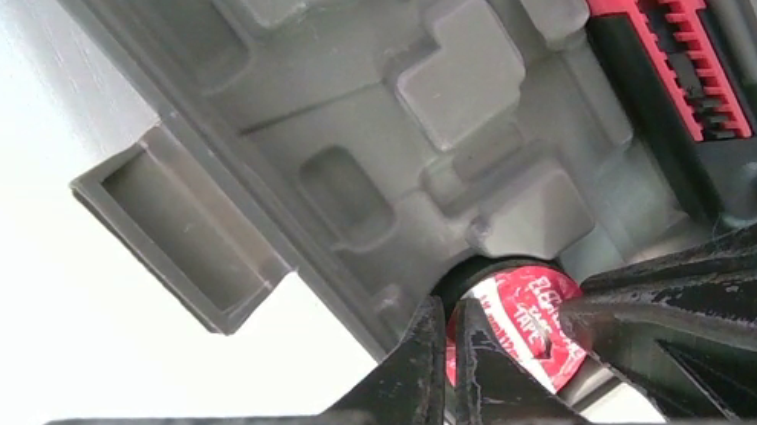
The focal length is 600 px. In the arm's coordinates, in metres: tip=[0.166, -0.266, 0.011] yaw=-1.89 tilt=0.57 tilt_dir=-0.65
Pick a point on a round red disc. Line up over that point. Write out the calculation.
Round red disc: at (529, 327)
Spot straight below the gripper: (449, 309)
Offset right in the picture ≈ 0.019 m
Offset up in the picture ≈ -0.002 m
Picture right, in the arm's axes = (cos(yaw), sin(yaw)) = (cos(-1.89), sin(-1.89)) = (-0.314, -0.949)
Picture up, in the arm's axes = (-sin(yaw), cos(yaw)) = (0.949, -0.314)
Move = offset right × picture right + offset up × picture up = 0.019 × (-0.314, -0.949) + (-0.002) × (0.949, -0.314) = (-0.008, -0.017) m
Goal = tip + move = (0.166, -0.266) + (-0.008, -0.017) = (0.158, -0.283) m
Distance to move = √((-0.008)² + (-0.017)²) = 0.019 m
Already lined up (within 0.02 m)? 0.019 < 0.02, so yes
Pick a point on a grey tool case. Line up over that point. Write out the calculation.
Grey tool case: at (349, 71)
Spot straight below the gripper: (449, 309)
Offset right in the picture ≈ -0.022 m
Offset up in the picture ≈ 0.059 m
Picture right, in the arm's axes = (cos(yaw), sin(yaw)) = (cos(-1.89), sin(-1.89)) = (-0.314, -0.949)
Picture up, in the arm's axes = (-sin(yaw), cos(yaw)) = (0.949, -0.314)
Move = offset right × picture right + offset up × picture up = -0.022 × (-0.314, -0.949) + 0.059 × (0.949, -0.314) = (0.063, 0.002) m
Goal = tip + move = (0.166, -0.266) + (0.063, 0.002) = (0.229, -0.264) m
Distance to move = √(0.063² + 0.002²) = 0.063 m
Already lined up (within 0.02 m)? 0.063 ≥ 0.02, so no
